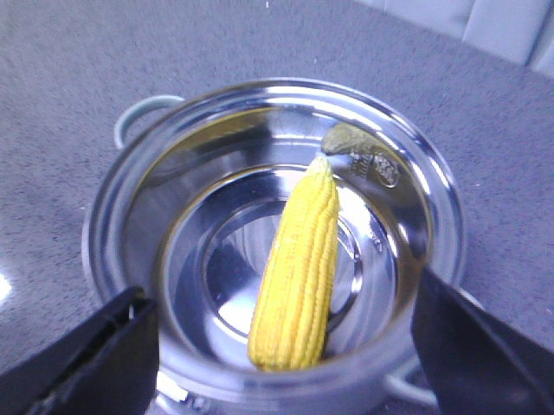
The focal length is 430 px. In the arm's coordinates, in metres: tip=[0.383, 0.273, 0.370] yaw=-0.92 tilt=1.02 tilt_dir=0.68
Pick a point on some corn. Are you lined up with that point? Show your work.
Corn: at (289, 320)
Going straight down, the gripper lands at: (299, 409)
Error right in the picture ≈ -0.003 m
Error up in the picture ≈ 0.047 m
Picture right, in the arm's axes = (cos(yaw), sin(yaw)) = (cos(-0.92), sin(-0.92)) = (0.606, -0.796)
Picture up, in the arm's axes = (-sin(yaw), cos(yaw)) = (0.796, 0.606)
Move = error right × picture right + error up × picture up = -0.003 × (0.606, -0.796) + 0.047 × (0.796, 0.606) = (0.036, 0.031) m
Goal = tip + move = (0.383, 0.273) + (0.036, 0.031) = (0.419, 0.304) m
Length of the move = √(0.036² + 0.031²) = 0.048 m
Lined up (within 0.02 m)? 0.048 ≥ 0.02, so no
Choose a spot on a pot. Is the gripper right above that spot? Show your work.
Pot: at (183, 218)
Going straight down, the gripper lands at: (299, 409)
Error right in the picture ≈ -0.091 m
Error up in the picture ≈ 0.159 m
Picture right, in the arm's axes = (cos(yaw), sin(yaw)) = (cos(-0.92), sin(-0.92)) = (0.606, -0.796)
Picture up, in the arm's axes = (-sin(yaw), cos(yaw)) = (0.796, 0.606)
Move = error right × picture right + error up × picture up = -0.091 × (0.606, -0.796) + 0.159 × (0.796, 0.606) = (0.071, 0.169) m
Goal = tip + move = (0.383, 0.273) + (0.071, 0.169) = (0.454, 0.442) m
Length of the move = √(0.071² + 0.169²) = 0.183 m
Lined up (within 0.02 m)? 0.183 ≥ 0.02, so no
